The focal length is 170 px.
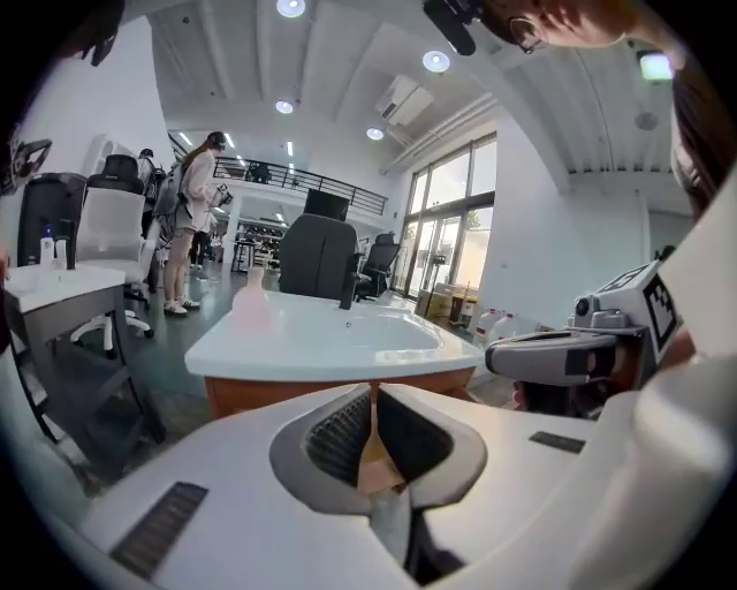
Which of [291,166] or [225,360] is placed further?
[291,166]

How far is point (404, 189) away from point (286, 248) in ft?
19.874

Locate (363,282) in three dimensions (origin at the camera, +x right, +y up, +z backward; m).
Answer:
(-0.097, 0.171, -2.036)

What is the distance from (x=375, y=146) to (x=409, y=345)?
7.756 metres

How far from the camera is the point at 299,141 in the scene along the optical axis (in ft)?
15.524

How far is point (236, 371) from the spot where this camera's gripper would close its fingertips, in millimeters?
203

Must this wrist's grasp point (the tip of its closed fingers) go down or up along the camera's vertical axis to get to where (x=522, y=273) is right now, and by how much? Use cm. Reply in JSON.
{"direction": "up", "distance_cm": 40.8}

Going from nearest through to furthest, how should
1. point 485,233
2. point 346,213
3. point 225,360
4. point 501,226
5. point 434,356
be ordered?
point 225,360 → point 434,356 → point 346,213 → point 501,226 → point 485,233

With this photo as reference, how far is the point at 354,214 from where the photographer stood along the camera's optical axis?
19.897ft

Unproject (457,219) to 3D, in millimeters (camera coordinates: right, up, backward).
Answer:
(2060, 1869, -3727)

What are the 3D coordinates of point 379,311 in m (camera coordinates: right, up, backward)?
(0.030, -0.054, -0.655)

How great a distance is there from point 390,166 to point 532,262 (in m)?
5.973

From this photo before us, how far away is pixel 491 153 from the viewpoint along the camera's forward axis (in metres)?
2.795

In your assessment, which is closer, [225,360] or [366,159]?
[225,360]

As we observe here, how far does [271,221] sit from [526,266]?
7224mm

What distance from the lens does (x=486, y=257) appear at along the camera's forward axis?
2.698 meters

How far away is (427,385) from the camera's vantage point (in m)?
0.340

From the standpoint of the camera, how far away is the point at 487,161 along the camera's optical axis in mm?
2904

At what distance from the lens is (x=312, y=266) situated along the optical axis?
2.848ft

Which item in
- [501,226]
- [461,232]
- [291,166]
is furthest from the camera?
[291,166]

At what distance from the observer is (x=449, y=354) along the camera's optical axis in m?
0.364

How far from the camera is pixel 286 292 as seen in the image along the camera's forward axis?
0.880 meters

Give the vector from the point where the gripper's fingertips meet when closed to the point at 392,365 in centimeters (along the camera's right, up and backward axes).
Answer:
(2.6, -5.9, -16.5)

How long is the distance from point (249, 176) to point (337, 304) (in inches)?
288.45

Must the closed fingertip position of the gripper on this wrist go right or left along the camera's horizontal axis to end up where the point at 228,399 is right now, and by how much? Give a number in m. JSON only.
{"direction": "left", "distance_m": 0.212}

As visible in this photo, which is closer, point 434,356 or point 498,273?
point 434,356

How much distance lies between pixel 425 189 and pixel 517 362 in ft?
19.903
